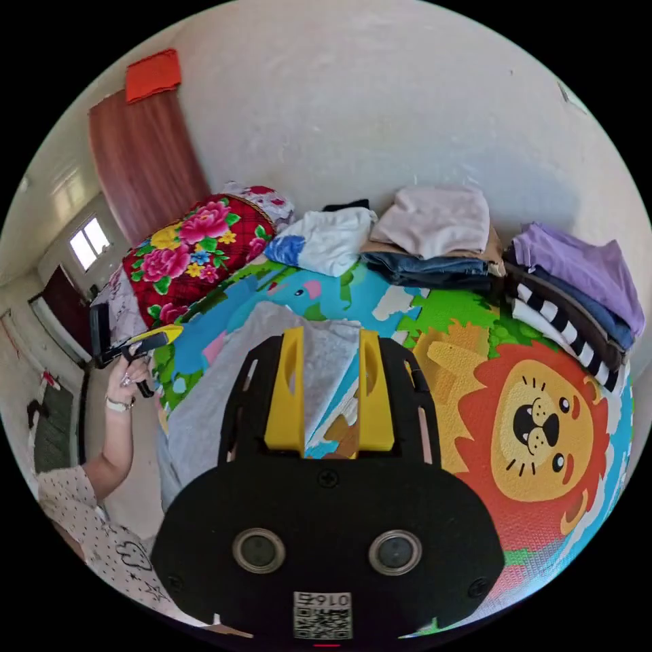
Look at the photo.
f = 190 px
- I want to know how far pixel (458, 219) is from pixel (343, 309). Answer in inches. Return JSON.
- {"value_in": 14.5}
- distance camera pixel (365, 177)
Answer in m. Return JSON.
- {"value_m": 0.599}
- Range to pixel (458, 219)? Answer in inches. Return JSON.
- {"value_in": 13.8}
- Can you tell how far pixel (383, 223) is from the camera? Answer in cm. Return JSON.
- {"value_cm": 45.4}
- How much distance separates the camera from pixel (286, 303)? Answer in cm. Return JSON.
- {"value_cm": 51.8}
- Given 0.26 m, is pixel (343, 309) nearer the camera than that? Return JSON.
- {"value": false}
